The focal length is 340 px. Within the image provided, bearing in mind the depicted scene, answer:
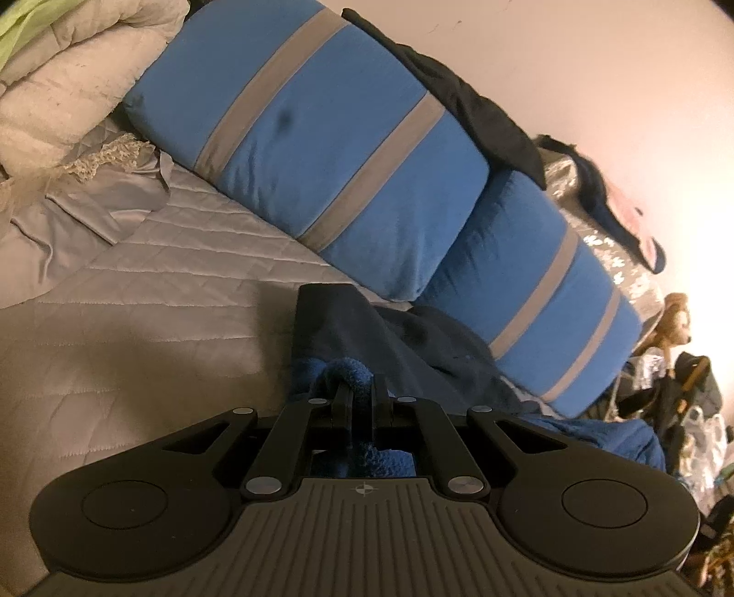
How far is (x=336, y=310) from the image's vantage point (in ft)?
1.079

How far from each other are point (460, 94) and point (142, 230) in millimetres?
514

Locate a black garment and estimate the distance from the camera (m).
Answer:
[463,105], 0.467 m

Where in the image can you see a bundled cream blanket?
(69,78)

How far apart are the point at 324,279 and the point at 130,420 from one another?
34.4 centimetres

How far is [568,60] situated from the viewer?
594mm

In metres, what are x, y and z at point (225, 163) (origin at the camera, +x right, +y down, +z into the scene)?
(-0.191, -0.197, 0.414)

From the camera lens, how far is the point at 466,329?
518mm

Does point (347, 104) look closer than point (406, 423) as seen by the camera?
No

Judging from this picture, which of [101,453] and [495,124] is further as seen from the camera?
[495,124]

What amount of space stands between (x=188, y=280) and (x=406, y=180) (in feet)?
1.083

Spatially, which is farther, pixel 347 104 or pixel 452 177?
pixel 452 177

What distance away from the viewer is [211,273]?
35.0 centimetres

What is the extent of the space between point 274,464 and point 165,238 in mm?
351

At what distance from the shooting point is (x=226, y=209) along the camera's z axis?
0.440m

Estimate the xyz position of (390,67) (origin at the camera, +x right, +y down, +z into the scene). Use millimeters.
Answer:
(40, -353, 413)

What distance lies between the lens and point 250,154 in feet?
1.345

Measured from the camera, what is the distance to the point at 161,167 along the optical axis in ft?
1.215

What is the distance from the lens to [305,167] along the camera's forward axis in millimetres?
433
